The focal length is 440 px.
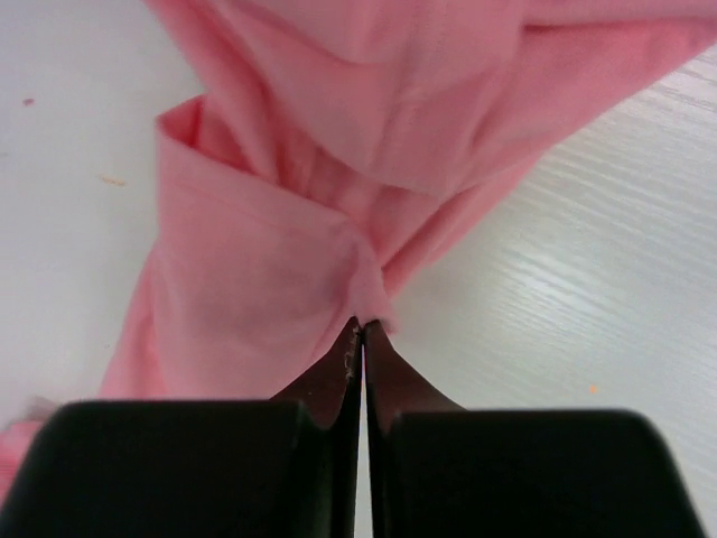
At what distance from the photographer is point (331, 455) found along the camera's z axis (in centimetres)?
4.8

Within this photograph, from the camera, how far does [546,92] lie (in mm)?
130

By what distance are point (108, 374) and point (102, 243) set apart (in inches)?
2.48

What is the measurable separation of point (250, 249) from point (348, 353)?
0.227ft

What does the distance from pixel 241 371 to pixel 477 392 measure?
0.098 metres

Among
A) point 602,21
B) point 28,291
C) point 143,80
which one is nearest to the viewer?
point 602,21

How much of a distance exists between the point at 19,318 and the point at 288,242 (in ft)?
0.550

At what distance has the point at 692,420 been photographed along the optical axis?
0.171 metres

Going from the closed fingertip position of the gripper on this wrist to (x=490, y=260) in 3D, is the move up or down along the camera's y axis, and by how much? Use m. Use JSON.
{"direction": "up", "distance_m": 0.022}

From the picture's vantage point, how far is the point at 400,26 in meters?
0.127

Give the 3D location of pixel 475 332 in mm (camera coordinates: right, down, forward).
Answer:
(45, 25, 177)

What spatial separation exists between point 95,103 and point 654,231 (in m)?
0.218

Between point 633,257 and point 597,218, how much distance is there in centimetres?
2.0

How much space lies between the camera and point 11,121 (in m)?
0.186

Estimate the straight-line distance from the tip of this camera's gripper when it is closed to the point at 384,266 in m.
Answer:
0.026

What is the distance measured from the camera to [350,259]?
0.157 meters

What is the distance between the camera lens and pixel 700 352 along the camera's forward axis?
0.162m

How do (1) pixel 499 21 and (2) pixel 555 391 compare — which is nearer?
(1) pixel 499 21

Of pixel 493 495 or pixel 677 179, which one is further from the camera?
pixel 677 179

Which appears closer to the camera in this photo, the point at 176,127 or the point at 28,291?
the point at 176,127

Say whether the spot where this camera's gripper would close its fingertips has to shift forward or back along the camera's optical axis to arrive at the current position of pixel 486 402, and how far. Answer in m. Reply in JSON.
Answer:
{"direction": "forward", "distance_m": 0.037}

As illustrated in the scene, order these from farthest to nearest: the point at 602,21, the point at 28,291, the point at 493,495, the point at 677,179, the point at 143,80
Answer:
the point at 28,291 → the point at 143,80 → the point at 677,179 → the point at 602,21 → the point at 493,495

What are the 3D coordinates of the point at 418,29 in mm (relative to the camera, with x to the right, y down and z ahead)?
(16, -70, 126)

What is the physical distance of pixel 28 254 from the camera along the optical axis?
0.208 metres

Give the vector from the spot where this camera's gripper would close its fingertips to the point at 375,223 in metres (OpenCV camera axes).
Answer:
(0.006, -0.035, 0.006)

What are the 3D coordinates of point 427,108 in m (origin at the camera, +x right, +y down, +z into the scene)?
(0.019, -0.050, 0.135)

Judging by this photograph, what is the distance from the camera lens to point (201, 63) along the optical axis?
14.6 centimetres
